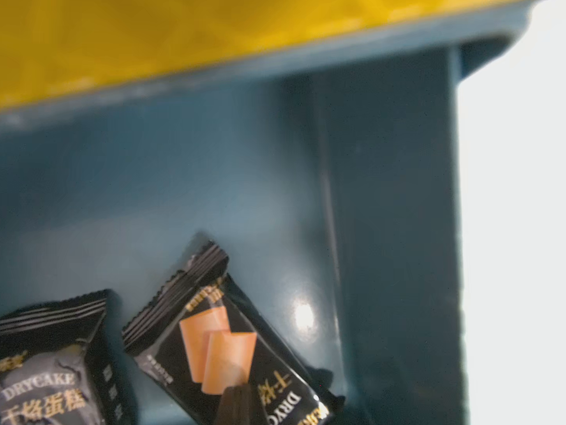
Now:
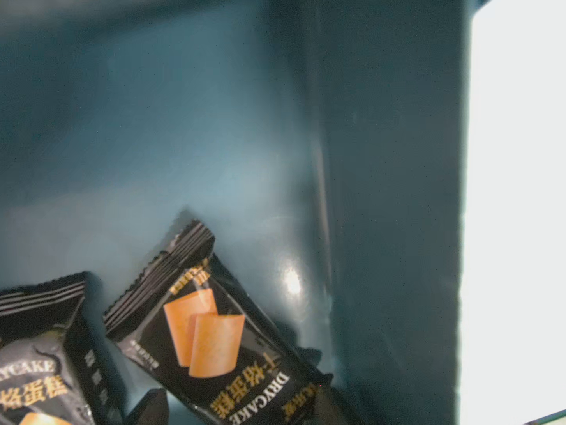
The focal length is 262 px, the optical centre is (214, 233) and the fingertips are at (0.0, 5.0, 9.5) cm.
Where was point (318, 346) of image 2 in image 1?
[329, 367]
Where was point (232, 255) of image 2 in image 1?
[245, 276]
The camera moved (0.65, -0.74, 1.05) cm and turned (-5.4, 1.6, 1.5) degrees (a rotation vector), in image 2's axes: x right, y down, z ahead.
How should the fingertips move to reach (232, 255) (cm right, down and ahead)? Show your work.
In image 1: (245, 276)
Lens distortion: small, but non-square pixels can throw off triangulation
Depth by eye ~ 12.3 cm
Right of the camera = (x - centre x) * depth / focal length = (232 - 214) * 12.3 / 262 = 0.8 cm
Down from the camera = (y - centre y) * depth / focal length = (255 - 233) * 12.3 / 262 = 1.0 cm
Offset = (right, down, depth) - fingertips = (0.8, 1.0, 12.3) - (0.0, 5.0, 9.5) = (0.8, -4.0, 2.8) cm
Between the fingers? no
